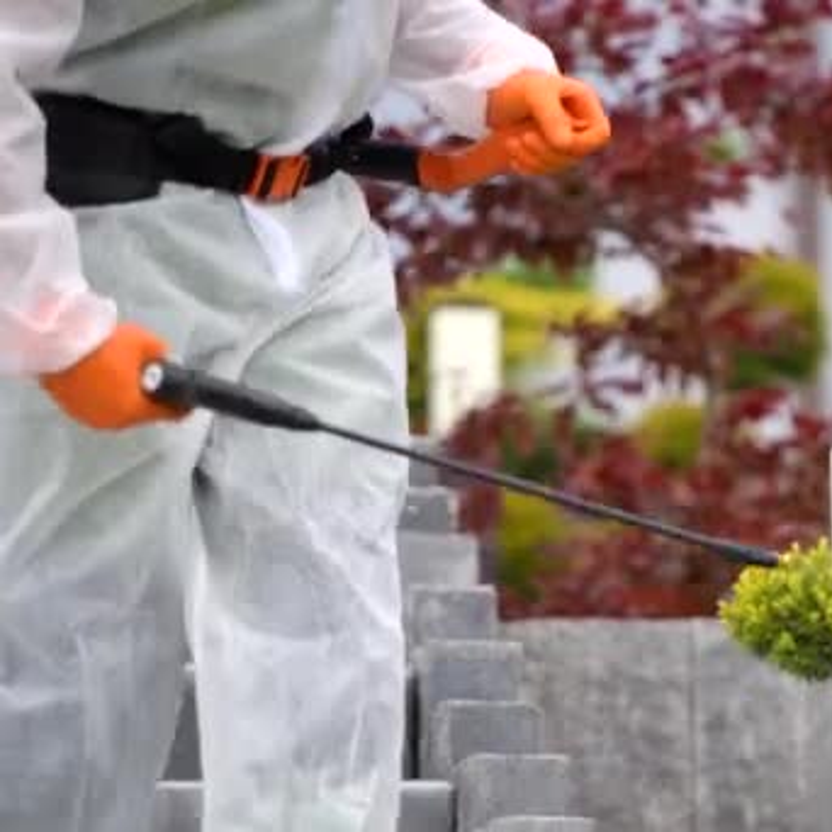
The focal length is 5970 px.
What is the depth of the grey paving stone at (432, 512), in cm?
1063.1
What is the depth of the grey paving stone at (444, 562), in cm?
1049.5
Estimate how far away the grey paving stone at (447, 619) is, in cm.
975.4
